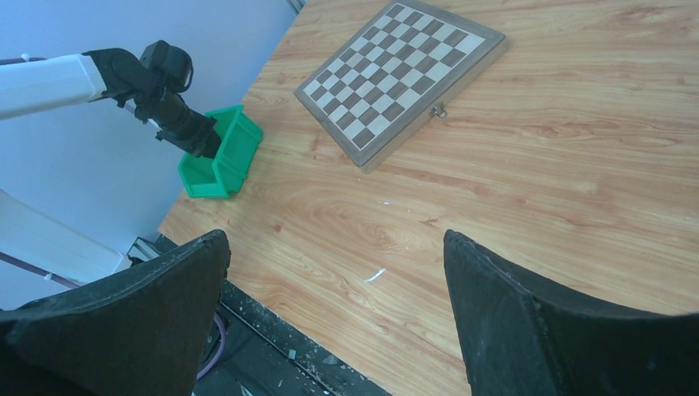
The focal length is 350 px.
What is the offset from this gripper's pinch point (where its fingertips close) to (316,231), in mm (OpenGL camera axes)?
(-40, -37, -401)

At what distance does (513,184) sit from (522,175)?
1.5 centimetres

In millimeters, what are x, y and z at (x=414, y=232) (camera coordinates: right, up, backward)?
(89, -47, -464)

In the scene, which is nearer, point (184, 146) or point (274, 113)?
point (184, 146)

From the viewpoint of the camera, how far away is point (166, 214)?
83.5 centimetres

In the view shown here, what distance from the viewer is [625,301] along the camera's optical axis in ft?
1.056

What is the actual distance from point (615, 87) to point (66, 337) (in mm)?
538

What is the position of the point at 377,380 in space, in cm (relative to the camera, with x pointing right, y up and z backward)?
(3.6, -20.9, -39.9)

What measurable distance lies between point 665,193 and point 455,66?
30.7cm

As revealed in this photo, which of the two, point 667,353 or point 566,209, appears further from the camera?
point 566,209

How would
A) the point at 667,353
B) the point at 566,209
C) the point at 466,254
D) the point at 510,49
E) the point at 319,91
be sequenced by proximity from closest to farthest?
the point at 667,353
the point at 466,254
the point at 566,209
the point at 510,49
the point at 319,91

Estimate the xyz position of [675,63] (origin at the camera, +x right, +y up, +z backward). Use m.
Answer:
(0.373, 0.149, -0.397)

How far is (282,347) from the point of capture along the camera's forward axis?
48.8cm

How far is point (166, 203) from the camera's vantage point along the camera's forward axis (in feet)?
2.719

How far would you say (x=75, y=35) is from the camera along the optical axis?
0.640m

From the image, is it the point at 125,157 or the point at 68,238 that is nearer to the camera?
the point at 68,238

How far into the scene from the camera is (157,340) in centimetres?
9.3

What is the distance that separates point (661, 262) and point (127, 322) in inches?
16.46

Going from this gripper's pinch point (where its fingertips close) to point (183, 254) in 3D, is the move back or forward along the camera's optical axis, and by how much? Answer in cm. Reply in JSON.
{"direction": "back", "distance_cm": 3.5}

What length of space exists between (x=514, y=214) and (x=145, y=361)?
0.405 m

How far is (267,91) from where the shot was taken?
2.703 ft

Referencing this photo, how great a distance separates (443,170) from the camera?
486mm

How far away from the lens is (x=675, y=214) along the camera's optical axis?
0.333 metres

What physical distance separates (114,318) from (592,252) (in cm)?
40.8

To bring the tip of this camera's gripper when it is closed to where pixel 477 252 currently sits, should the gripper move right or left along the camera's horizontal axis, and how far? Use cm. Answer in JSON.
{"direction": "right", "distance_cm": 4.7}

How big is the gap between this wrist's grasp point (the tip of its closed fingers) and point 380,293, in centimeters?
32.0

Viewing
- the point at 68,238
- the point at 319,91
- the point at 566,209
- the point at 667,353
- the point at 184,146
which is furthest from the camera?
the point at 319,91
